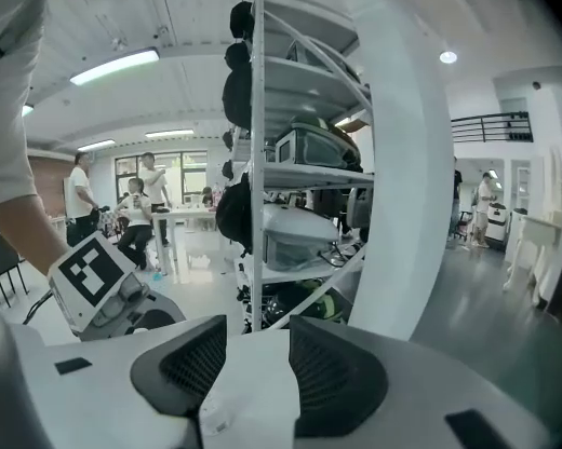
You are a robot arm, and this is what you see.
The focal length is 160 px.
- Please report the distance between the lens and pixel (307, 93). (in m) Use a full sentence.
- Pixel (307, 93) sits 0.695 m from the camera.
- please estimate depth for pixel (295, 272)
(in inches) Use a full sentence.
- In this image, the depth of pixel (295, 272) is roughly 25.9 in.
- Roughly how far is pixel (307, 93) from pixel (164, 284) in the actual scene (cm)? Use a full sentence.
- The straight-line distance between pixel (307, 93) and pixel (164, 284) is 211.4 cm.
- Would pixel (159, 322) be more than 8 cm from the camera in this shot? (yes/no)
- Yes.
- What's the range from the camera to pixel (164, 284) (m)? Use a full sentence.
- Pixel (164, 284) appears at a camera distance of 1.486 m.
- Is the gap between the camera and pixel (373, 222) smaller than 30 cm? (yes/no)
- No.
